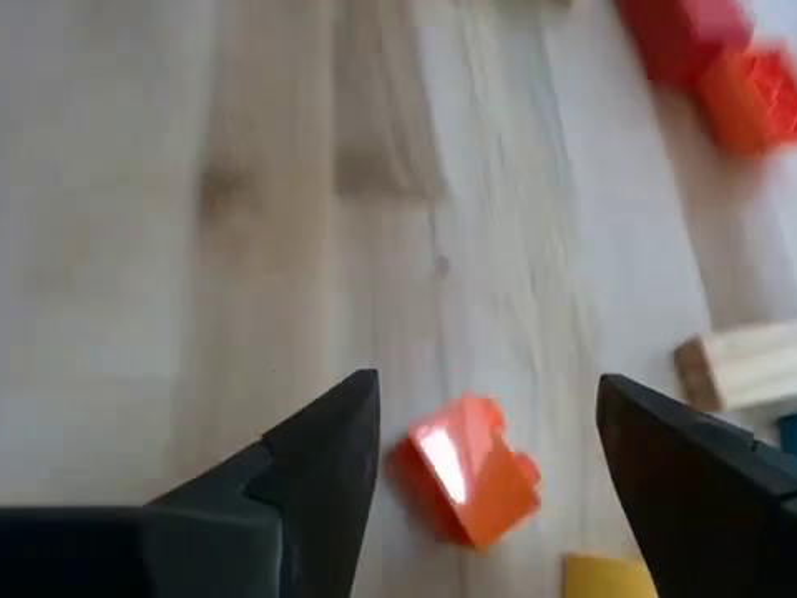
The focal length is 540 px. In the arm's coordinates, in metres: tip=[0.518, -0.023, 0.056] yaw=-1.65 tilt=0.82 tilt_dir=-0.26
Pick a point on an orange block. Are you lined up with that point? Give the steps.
Orange block: at (470, 480)
Spot straight below the gripper: (454, 431)
Offset right in the picture ≈ 0.005 m
Offset up in the picture ≈ -0.012 m
Picture right, in the arm's axes = (cos(yaw), sin(yaw)) = (cos(-1.65), sin(-1.65)) = (-0.079, -0.997)
Picture up, in the arm's axes = (-sin(yaw), cos(yaw)) = (0.997, -0.079)
Move = offset right * picture right + offset up * picture up = 0.005 * (-0.079, -0.997) + (-0.012) * (0.997, -0.079) = (-0.012, -0.004) m
Goal = tip + move = (0.518, -0.023) + (-0.012, -0.004) = (0.506, -0.027) m
Length of the move = sqrt((-0.012)^2 + (-0.004)^2) = 0.013 m
Lined up (within 0.02 m)? 0.013 < 0.02, so yes
